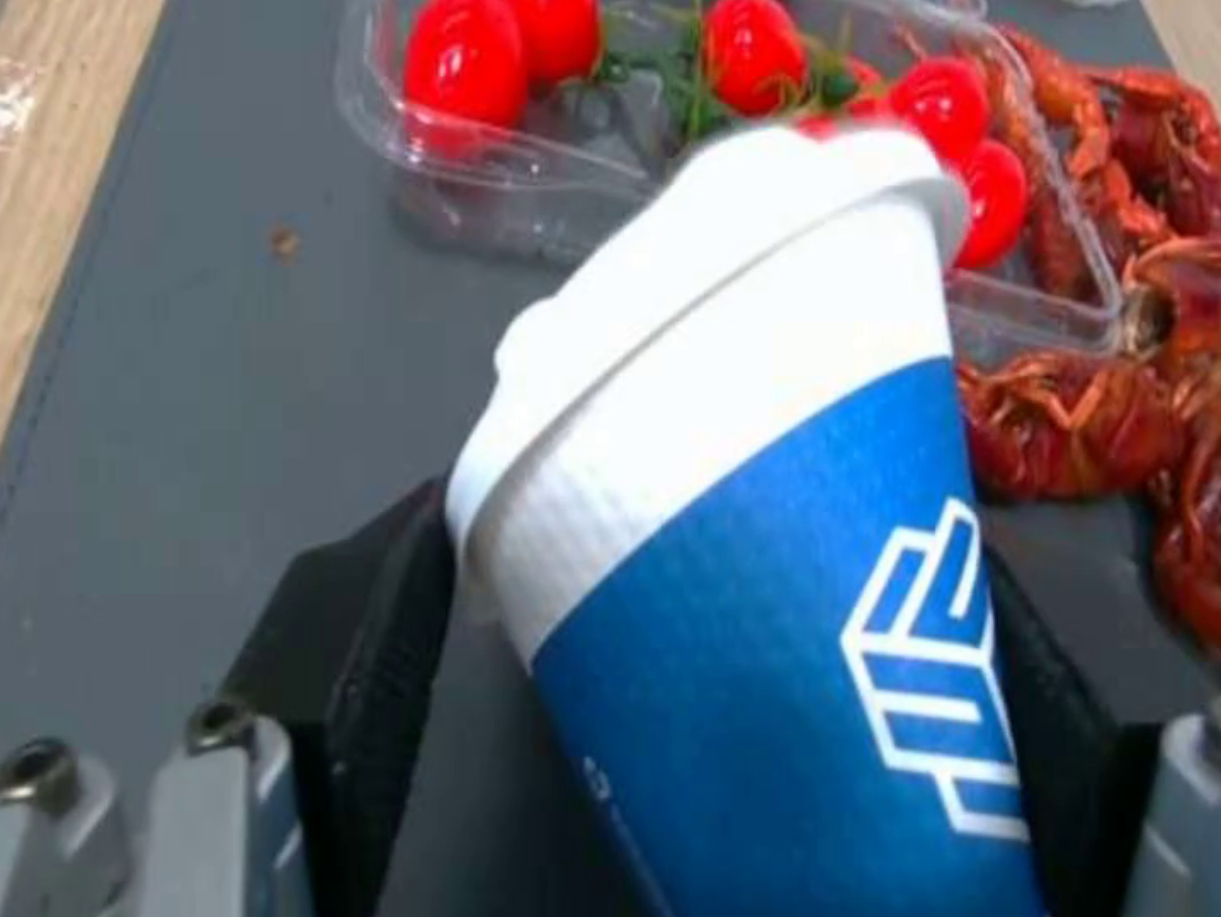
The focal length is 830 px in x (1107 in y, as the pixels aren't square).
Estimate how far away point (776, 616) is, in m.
0.094
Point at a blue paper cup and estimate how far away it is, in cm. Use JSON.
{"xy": [713, 518], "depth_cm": 9.7}
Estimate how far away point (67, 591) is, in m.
0.139
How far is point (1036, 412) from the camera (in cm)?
21.8
